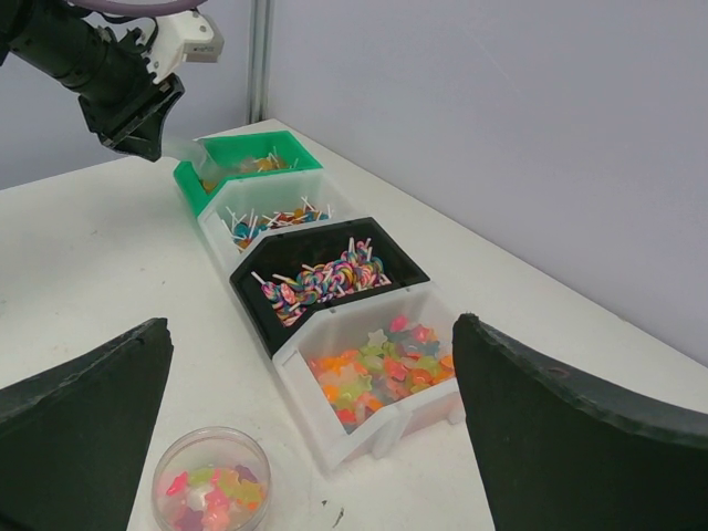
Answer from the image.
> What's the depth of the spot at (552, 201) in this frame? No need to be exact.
Depth: 653 mm.
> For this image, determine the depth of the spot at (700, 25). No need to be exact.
Close to 496 mm.
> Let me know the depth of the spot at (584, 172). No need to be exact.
Approximately 614 mm.
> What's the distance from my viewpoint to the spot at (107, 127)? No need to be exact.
439 mm, roughly.
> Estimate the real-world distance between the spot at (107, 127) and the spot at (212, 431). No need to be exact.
302 mm
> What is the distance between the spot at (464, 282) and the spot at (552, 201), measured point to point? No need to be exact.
Around 157 mm.
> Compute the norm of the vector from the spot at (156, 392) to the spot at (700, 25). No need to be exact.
About 602 mm, straight-line.
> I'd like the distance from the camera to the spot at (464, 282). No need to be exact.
Looks like 651 mm.
